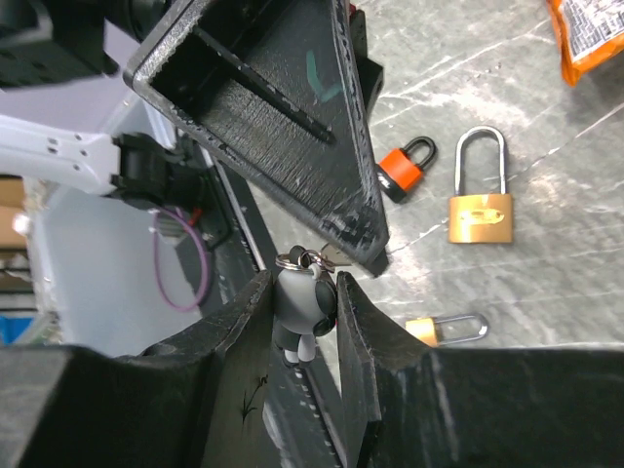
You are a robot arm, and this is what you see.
Q: Is the point at [28, 181] or is the point at [456, 256] the farther one from the camera? Return JSON.
A: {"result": "point at [28, 181]"}
Q: How much further from the lens than the point at [297, 351] is the point at [288, 438], in cm? Return JSON.
A: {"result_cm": 30.0}
Q: Distance of the point at [128, 320] from the lens, in cm? Return JSON.
A: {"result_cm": 65.3}
